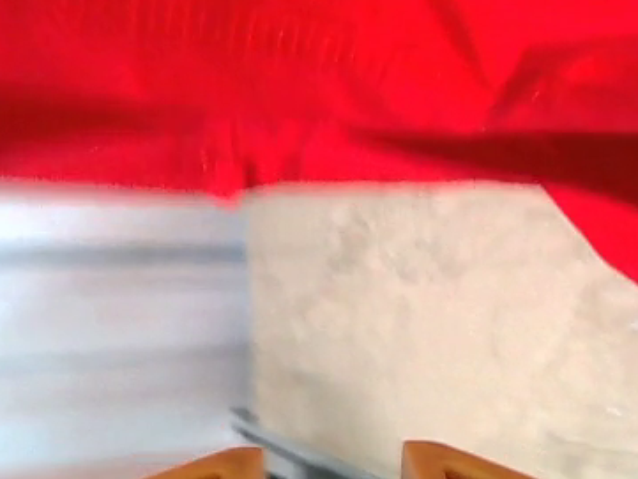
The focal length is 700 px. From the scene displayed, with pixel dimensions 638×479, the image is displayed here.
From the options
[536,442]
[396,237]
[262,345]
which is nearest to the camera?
[536,442]

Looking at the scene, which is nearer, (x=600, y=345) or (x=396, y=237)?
(x=600, y=345)

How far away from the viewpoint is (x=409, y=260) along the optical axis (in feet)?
1.343

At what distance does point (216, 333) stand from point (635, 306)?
567 millimetres

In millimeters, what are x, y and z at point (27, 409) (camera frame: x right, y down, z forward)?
(-288, 167, 693)

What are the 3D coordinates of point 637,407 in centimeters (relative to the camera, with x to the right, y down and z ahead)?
(11.7, 6.2, 25.5)

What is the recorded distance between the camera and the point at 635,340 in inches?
10.05

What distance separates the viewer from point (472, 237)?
0.349 m

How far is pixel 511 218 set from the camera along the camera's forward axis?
32.0cm

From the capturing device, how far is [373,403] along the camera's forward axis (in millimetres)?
456

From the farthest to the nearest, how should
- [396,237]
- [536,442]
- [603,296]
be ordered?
[396,237] > [536,442] > [603,296]

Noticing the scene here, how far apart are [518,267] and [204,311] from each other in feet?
1.649

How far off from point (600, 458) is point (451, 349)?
108 mm

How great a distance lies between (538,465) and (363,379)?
0.579 ft

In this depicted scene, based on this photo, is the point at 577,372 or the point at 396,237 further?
the point at 396,237

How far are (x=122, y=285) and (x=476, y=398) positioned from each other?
1.583 feet

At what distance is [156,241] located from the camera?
75.5cm

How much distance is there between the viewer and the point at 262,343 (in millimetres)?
676

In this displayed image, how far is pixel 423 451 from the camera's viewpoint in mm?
89

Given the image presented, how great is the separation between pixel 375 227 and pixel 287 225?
0.170 m

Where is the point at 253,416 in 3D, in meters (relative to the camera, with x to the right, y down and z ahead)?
(-0.067, 0.182, 0.723)

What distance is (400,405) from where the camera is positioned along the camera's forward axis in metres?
0.422
